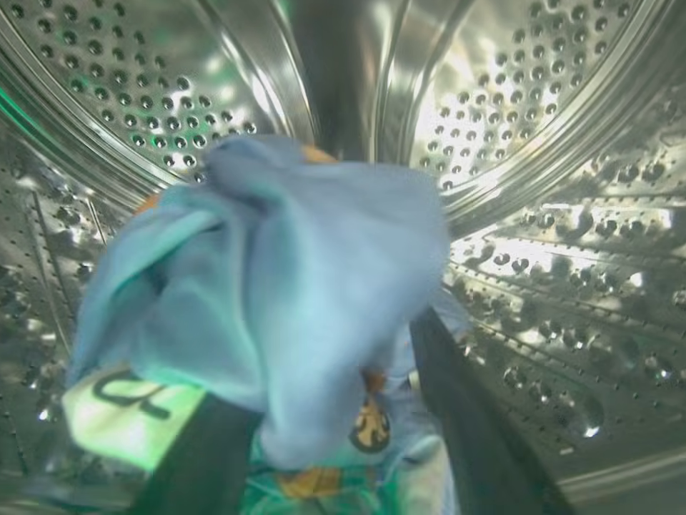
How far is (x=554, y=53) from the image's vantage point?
26.8cm

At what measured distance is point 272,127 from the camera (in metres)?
0.292

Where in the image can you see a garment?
[273,286]

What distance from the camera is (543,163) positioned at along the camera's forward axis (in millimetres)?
308

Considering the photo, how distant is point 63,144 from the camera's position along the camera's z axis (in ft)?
0.937

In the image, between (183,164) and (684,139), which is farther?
(183,164)

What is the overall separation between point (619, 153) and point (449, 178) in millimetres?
135

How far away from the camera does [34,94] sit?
272 millimetres

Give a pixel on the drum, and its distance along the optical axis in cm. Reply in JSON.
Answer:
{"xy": [615, 272], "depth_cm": 23.2}

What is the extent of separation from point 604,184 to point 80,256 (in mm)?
391

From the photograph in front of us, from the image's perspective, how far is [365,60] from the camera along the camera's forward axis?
0.835 ft

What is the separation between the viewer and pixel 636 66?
10.26 inches

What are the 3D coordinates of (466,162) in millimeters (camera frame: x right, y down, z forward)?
(116, -89, 326)

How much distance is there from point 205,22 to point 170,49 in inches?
1.43

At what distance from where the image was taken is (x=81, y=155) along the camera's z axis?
29.5cm

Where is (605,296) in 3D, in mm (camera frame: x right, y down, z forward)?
(181, 27, 229)

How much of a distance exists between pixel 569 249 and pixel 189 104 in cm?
32.4

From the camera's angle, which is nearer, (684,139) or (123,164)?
(684,139)
